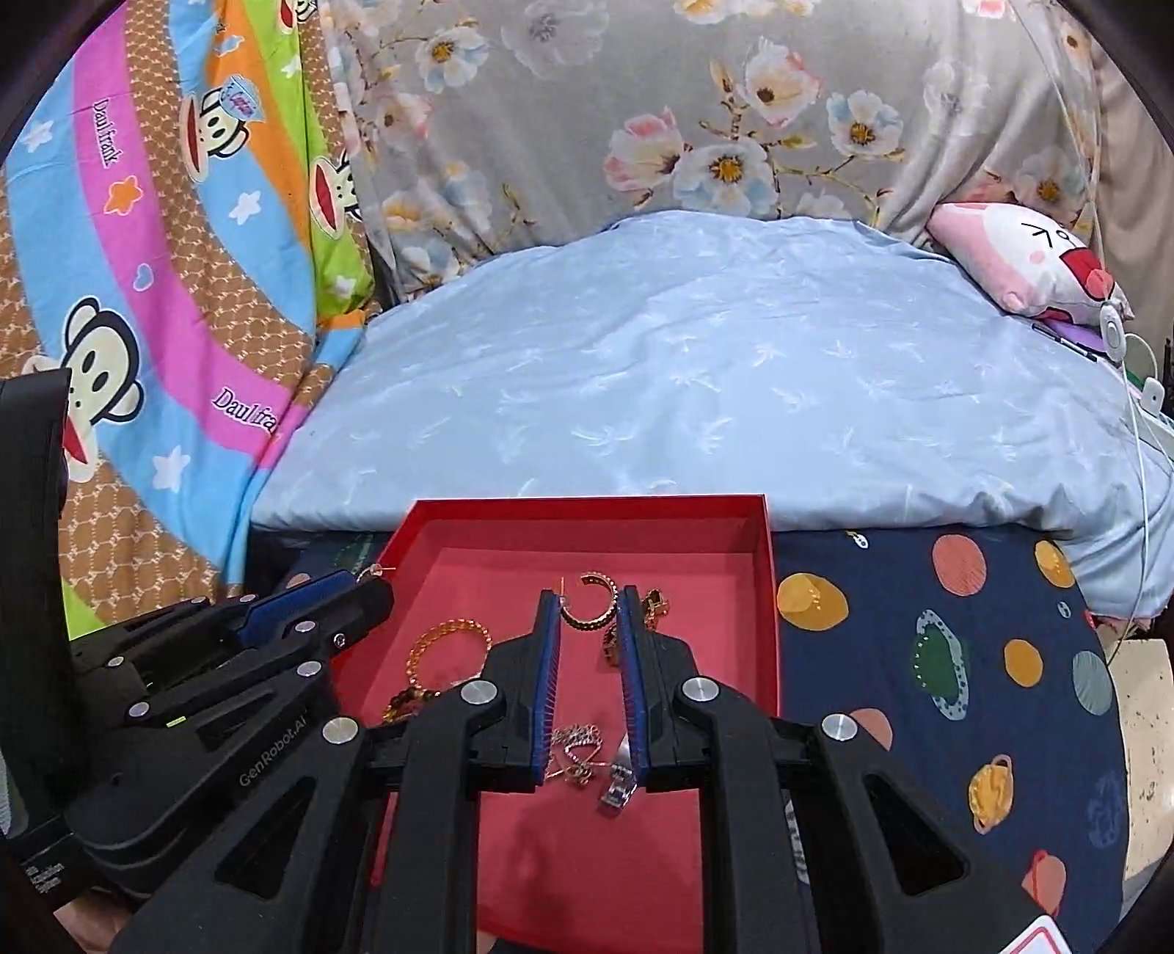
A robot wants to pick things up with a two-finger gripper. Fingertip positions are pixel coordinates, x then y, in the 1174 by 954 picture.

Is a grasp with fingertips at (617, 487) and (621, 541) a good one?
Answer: Yes

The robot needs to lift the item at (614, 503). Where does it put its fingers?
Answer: [[592, 536], [646, 490]]

